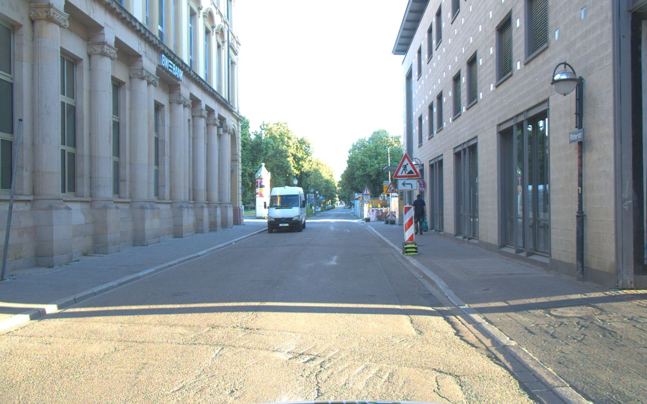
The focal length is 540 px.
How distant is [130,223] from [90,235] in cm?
299

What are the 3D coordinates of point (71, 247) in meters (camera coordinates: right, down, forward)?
(-6.38, 1.17, 13.49)

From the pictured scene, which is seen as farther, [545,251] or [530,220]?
[530,220]

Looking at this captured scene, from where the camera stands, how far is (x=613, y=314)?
273 inches

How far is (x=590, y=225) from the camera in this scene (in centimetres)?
959

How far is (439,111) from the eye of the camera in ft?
81.2

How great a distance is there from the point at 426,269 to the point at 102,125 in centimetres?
1027

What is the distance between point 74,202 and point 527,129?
12.0m

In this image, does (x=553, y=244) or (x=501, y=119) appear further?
(x=501, y=119)

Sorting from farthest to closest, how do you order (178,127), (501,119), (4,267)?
(178,127), (501,119), (4,267)

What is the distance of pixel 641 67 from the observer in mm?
8555

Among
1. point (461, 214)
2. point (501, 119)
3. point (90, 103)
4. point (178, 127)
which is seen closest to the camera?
point (501, 119)

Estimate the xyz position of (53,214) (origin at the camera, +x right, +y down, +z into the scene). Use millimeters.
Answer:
(-6490, 356, 12827)

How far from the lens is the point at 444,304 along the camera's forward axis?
8.67 m

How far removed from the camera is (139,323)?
7296 mm

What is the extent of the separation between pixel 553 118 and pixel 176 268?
9559 millimetres

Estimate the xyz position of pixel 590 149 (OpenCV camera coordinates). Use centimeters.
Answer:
(462, -83, 959)

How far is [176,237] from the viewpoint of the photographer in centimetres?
2329

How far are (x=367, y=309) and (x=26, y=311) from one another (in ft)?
16.8

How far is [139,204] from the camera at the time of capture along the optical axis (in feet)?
62.3

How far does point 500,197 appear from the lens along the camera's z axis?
1512cm

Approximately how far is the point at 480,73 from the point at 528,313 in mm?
11207

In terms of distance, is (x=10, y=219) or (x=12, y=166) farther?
(x=12, y=166)
